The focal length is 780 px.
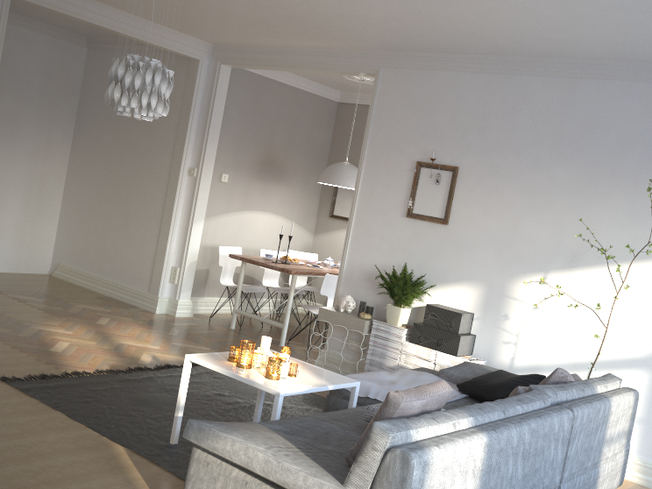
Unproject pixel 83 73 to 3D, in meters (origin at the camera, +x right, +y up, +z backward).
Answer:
(-2.81, 1.99, -9.14)

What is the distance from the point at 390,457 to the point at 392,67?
177 inches

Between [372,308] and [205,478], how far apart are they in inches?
130

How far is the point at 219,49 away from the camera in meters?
7.84

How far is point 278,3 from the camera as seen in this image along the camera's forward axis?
5.55 metres

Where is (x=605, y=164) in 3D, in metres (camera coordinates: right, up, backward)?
(1.97, 0.56, -5.37)

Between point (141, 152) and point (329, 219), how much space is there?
245cm

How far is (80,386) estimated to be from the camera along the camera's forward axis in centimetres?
507

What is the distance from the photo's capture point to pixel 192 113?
26.0 feet

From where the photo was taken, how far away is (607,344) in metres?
5.29

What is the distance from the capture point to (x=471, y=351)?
5.90 m

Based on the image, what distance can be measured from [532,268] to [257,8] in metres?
2.83

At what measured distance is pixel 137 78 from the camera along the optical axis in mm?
4252

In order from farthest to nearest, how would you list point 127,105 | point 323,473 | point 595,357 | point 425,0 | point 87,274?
1. point 87,274
2. point 595,357
3. point 425,0
4. point 127,105
5. point 323,473

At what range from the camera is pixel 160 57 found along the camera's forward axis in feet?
27.2

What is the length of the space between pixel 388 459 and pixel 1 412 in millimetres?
2625

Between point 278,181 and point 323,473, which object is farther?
point 278,181

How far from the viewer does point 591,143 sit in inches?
214

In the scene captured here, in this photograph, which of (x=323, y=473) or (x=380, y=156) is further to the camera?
(x=380, y=156)

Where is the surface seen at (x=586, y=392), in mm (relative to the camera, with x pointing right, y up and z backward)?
(1426, -808, -4200)

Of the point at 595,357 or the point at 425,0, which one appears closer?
the point at 425,0

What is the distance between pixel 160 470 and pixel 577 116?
3.70 meters

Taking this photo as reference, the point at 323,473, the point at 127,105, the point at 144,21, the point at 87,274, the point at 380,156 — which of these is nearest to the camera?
the point at 323,473
